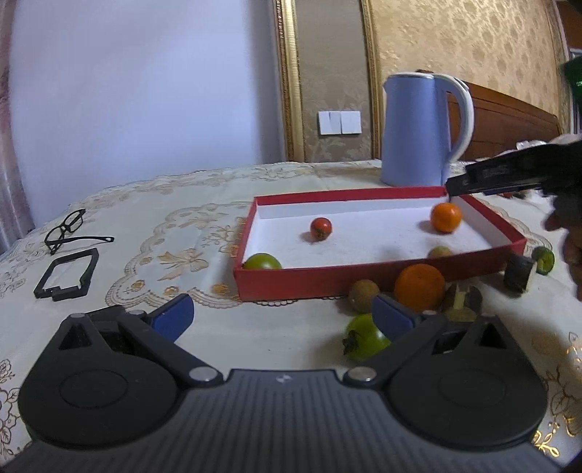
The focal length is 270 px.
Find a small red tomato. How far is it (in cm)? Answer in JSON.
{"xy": [320, 225], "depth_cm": 30.8}
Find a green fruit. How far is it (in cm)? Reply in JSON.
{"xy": [259, 260], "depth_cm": 23.2}
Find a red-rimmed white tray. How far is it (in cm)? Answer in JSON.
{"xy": [382, 232], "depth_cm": 32.3}
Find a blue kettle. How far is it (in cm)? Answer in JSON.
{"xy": [417, 153], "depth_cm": 44.7}
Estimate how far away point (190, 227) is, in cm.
38.8
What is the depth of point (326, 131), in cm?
95.0
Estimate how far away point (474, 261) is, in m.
0.21
